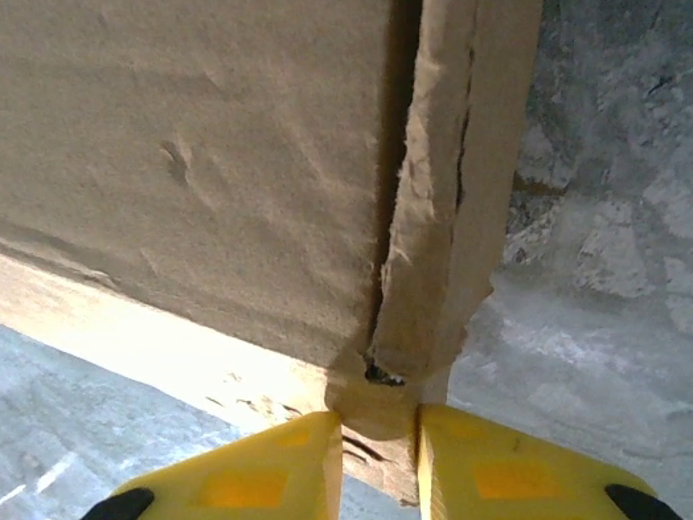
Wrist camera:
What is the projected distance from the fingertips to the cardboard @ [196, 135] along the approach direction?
16 millimeters.
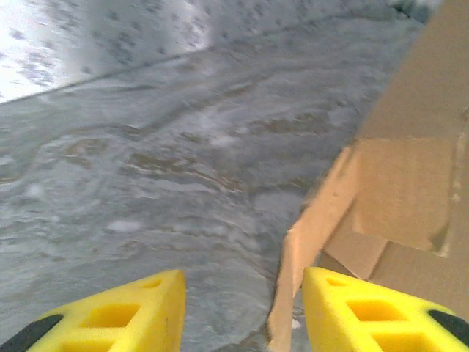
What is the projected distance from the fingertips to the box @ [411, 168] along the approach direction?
55 millimeters.
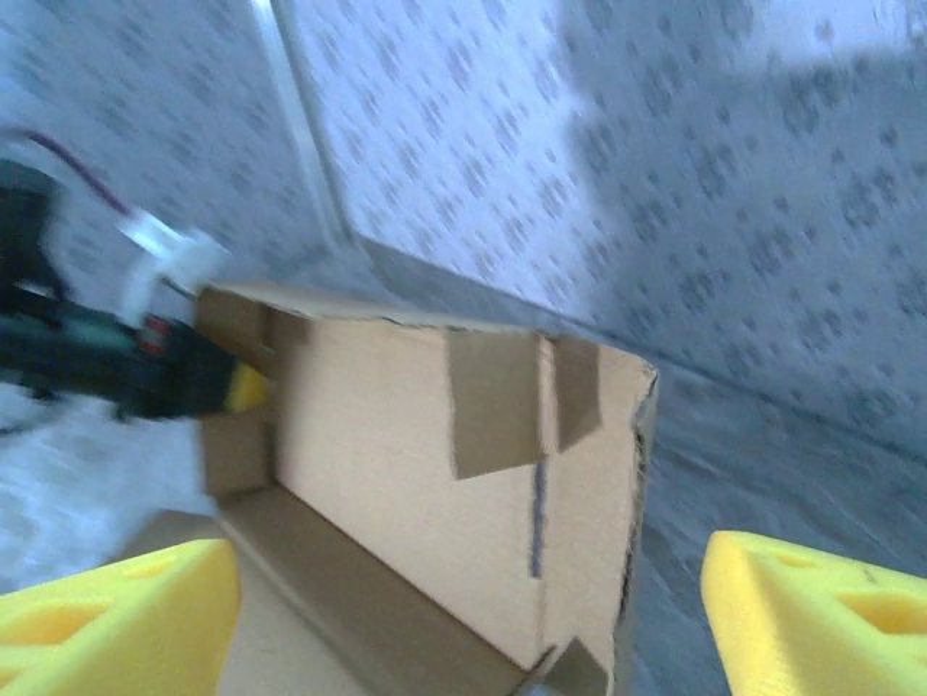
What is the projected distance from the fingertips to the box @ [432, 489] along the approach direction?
166 millimeters.
